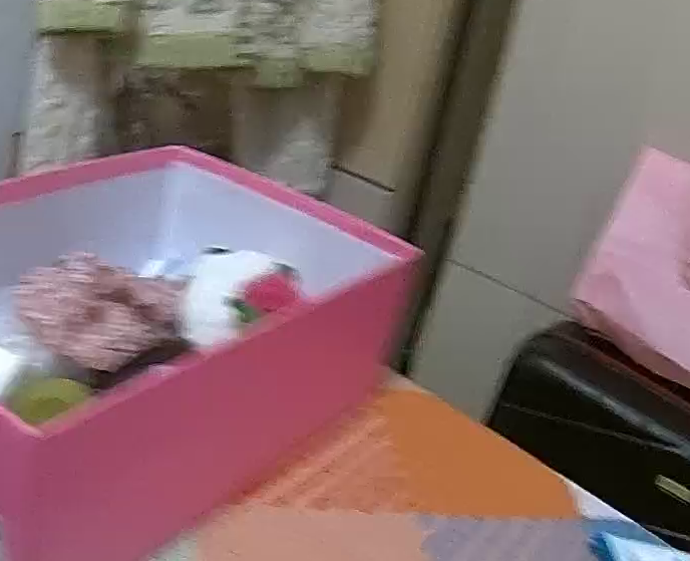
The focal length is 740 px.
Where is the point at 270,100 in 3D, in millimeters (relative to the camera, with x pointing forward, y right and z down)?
(1305, -124, -323)

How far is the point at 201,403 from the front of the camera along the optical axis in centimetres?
30.7

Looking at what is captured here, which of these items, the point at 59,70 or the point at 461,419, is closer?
the point at 461,419

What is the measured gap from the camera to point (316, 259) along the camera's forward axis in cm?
48.6

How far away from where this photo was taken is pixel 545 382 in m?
0.939

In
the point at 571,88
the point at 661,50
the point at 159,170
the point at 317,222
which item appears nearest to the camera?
the point at 317,222

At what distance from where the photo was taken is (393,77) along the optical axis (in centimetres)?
130.8

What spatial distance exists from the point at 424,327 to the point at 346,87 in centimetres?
46.6

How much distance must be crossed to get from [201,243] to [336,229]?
0.387ft

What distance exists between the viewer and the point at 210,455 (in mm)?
335

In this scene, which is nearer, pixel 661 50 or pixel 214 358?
pixel 214 358

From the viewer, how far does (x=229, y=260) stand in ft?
1.526

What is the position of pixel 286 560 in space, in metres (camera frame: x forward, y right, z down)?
(0.346, -0.028, 0.136)

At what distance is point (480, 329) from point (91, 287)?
2.915 ft

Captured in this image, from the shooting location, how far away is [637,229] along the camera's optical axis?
94.3 cm

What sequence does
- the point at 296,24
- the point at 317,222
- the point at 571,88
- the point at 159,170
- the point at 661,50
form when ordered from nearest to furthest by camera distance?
the point at 317,222
the point at 159,170
the point at 661,50
the point at 571,88
the point at 296,24

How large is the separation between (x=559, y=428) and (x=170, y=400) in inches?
29.44

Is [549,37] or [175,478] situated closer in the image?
[175,478]

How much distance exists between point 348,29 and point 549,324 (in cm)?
55.9

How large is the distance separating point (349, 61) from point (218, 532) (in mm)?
968

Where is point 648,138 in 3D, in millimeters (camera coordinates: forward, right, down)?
(1001, 431, -221)

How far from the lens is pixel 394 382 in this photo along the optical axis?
52.4 centimetres

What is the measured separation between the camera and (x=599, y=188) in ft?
3.466
